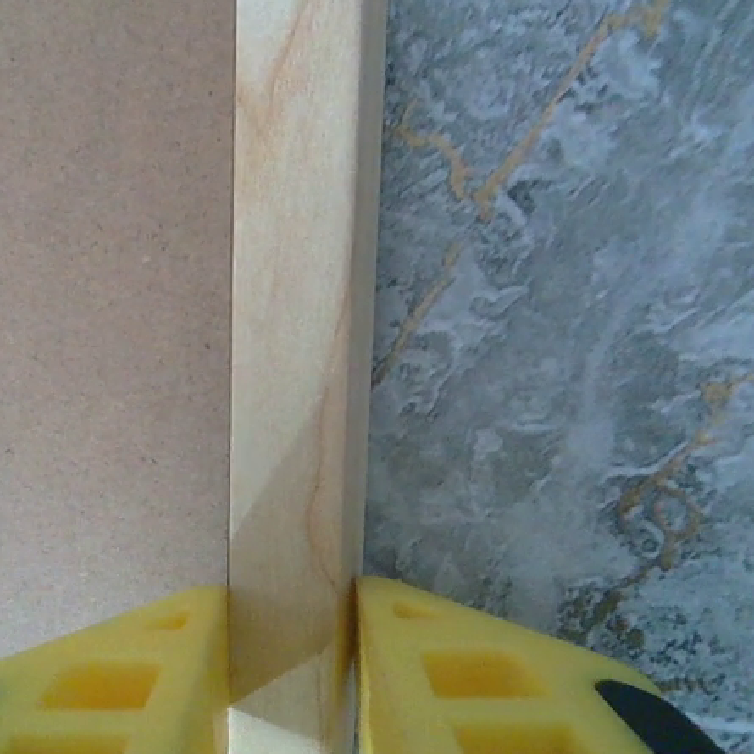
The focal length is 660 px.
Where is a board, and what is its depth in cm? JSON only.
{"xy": [312, 11], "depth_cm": 7.6}
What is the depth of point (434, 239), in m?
0.087
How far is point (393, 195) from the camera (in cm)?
8.8
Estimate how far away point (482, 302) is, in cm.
8.6
